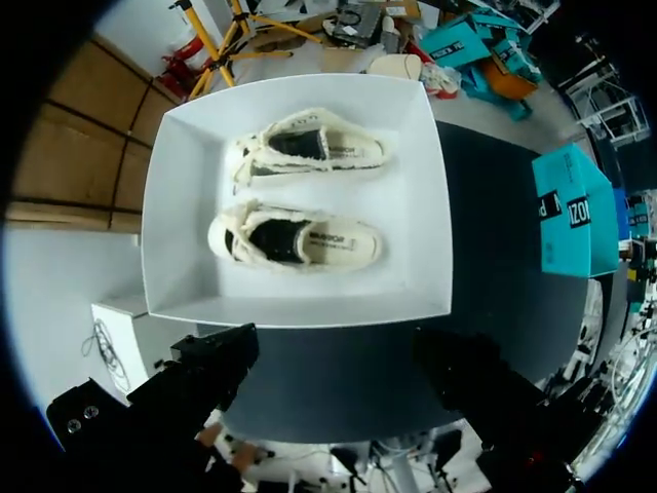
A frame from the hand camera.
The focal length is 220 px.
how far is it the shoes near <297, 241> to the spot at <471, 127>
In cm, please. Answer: ~154.7 cm
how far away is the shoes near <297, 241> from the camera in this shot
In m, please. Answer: ~0.263 m
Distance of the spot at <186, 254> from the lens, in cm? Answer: ~30.6 cm
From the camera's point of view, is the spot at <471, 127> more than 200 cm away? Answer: no
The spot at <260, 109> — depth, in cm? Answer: ~26.4 cm
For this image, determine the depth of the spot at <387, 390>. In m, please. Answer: ~0.349 m
